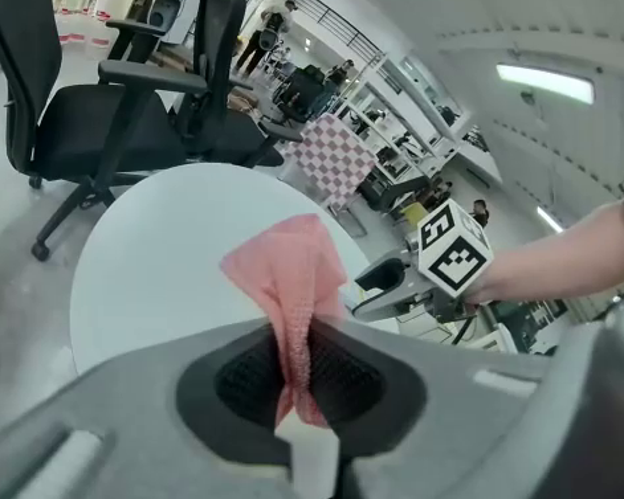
The z-distance from the camera to pixel [209, 287] is 0.20 m.
The z-distance from the camera to the pink cloth at [289, 277] is 0.09 m.
The z-distance from the camera to pixel [459, 127] is 3.09 m.
The z-distance from the camera to pixel [470, 294] is 0.24 m.
